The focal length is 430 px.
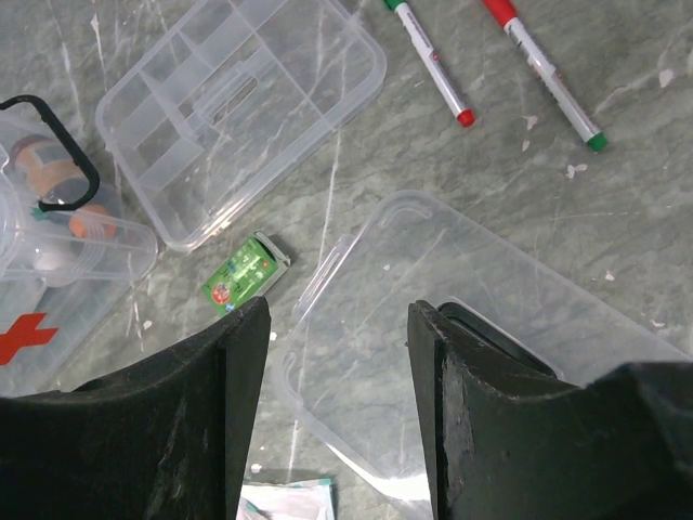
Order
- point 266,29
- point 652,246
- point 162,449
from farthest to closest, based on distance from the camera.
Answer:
point 266,29 > point 652,246 > point 162,449

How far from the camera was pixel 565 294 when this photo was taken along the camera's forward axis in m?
0.255

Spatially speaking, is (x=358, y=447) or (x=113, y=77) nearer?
(x=358, y=447)

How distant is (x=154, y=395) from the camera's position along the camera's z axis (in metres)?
0.066

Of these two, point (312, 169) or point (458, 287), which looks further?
point (312, 169)

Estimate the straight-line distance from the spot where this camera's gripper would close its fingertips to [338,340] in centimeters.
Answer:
15.0

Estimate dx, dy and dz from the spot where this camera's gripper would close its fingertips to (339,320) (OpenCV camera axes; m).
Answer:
(-0.007, 0.027, 0.145)

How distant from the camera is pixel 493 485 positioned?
0.223 ft

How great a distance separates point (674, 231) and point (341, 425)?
23.6 centimetres

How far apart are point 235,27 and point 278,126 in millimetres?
97

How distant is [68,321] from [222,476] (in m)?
0.346

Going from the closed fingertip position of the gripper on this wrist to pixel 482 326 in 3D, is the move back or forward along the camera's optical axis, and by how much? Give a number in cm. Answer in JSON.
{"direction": "forward", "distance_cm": 9.5}

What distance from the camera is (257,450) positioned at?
0.997ft

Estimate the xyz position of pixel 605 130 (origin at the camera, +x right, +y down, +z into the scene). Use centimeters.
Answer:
(15.3, -7.7, 25.6)

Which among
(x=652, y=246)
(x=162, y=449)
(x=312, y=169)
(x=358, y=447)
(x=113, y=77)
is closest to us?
(x=162, y=449)

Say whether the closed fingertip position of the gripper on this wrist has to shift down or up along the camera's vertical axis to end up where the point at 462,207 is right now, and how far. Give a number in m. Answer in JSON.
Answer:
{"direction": "up", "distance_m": 0.049}

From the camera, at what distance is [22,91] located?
41.0 centimetres

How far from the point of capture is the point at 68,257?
27.1cm

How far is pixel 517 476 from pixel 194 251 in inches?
12.40

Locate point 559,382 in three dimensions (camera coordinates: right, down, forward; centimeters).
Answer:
(3.7, 2.3, 7.7)

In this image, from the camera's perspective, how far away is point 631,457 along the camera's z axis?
39 mm

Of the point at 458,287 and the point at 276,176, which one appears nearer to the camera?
the point at 458,287

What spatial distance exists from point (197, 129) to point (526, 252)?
268 mm

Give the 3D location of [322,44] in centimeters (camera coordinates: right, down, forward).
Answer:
(-2.4, -15.9, 31.8)

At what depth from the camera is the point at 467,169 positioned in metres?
0.279

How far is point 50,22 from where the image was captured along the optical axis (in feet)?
1.336

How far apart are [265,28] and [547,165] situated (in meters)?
0.237
